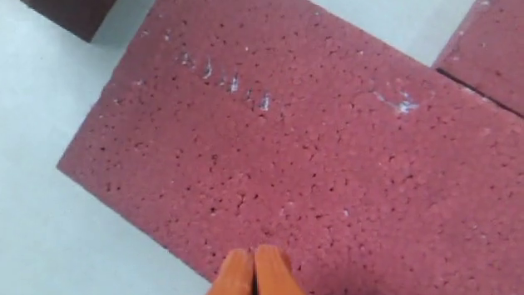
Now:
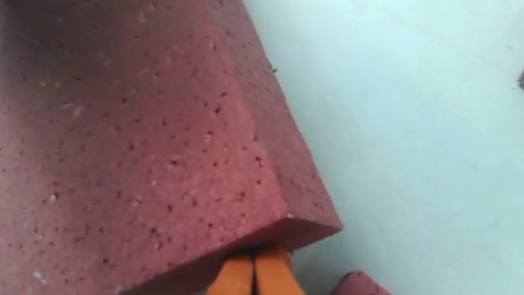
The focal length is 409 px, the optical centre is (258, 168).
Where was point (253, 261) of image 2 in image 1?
on the gripper
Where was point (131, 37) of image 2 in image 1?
out of view
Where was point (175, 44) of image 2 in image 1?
out of view
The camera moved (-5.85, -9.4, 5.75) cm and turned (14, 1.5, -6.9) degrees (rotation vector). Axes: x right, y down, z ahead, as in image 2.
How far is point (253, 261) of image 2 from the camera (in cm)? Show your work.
Same point in image 1: it moves with the camera, so can't triangulate
Estimated depth ≈ 10.6 cm
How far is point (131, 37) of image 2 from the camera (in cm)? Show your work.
Same point in image 1: out of view, so can't triangulate
Estimated depth ≈ 13.0 cm
